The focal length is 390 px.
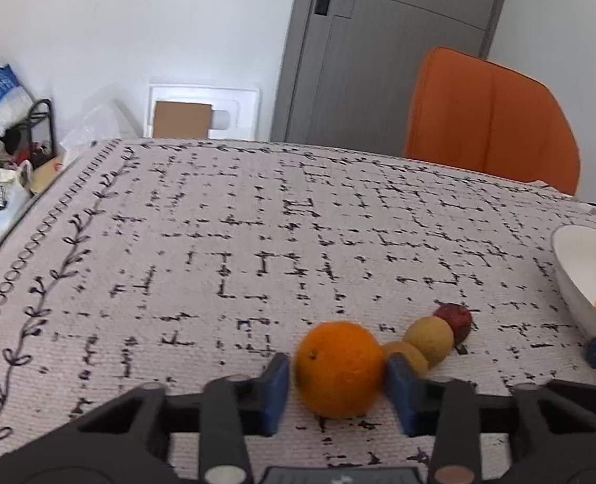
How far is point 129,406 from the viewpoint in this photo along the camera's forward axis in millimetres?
84

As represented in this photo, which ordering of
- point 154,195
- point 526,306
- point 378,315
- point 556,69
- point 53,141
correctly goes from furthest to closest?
point 53,141
point 556,69
point 154,195
point 526,306
point 378,315

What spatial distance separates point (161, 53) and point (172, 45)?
0.06 m

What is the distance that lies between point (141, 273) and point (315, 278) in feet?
0.35

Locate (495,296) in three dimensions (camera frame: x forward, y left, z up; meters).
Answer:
(0.251, -0.140, -0.037)

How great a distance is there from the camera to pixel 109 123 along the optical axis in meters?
1.35

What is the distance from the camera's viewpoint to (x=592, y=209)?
467 mm

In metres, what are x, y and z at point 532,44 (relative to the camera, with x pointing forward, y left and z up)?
(1.197, -0.893, 0.808)

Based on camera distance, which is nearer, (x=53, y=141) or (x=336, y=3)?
(x=336, y=3)

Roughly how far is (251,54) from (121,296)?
4.889 feet

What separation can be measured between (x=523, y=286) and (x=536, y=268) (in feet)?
0.14

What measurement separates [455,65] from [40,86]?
1664mm

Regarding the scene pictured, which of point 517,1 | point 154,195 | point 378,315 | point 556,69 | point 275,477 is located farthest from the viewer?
point 517,1

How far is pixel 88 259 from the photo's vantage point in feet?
0.74

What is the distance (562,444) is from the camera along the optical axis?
5.4 cm

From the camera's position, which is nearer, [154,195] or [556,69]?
[154,195]

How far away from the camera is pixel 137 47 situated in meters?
1.37

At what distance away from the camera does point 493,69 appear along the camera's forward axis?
0.73 meters

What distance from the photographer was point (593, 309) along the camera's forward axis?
7.74 inches

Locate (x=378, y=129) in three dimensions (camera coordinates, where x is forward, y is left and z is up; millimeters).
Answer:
(1665, -349, 506)

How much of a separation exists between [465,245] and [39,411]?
318 mm

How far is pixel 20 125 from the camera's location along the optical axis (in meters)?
1.30
